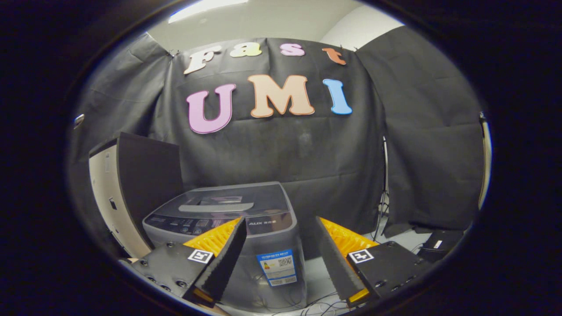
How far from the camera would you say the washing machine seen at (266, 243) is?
~18.7 cm

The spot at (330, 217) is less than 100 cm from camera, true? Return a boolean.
true

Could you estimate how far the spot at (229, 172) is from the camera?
~67.2 cm

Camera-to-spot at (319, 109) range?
~71.4 cm

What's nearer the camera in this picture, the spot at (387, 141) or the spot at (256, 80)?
the spot at (256, 80)

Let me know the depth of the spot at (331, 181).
~73.2 cm

